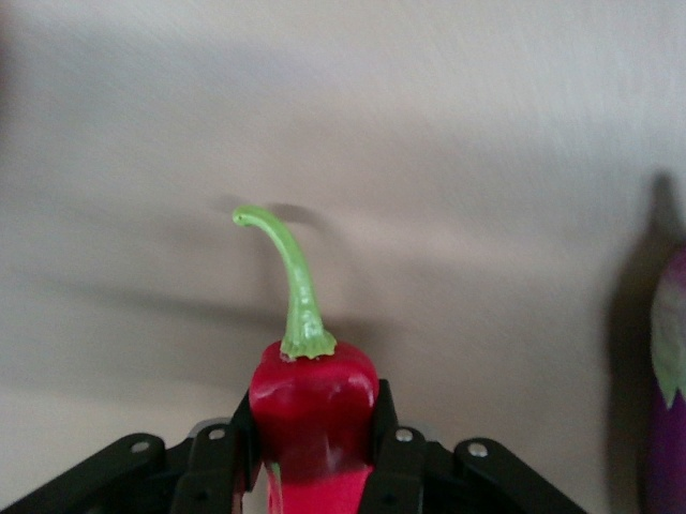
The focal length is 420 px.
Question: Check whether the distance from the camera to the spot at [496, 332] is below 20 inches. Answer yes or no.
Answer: yes

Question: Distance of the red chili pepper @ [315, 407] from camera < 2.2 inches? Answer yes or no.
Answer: no

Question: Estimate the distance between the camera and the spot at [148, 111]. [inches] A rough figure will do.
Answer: Roughly 5 inches.

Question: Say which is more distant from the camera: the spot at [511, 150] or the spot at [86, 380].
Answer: I think the spot at [86, 380].

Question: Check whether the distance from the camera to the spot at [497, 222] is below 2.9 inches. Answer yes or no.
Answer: no

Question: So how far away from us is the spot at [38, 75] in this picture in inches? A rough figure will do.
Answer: Looks like 5 inches.

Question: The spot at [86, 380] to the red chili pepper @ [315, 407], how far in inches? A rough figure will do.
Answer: Straight line: 5 inches.

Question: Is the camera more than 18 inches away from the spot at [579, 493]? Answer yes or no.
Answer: no

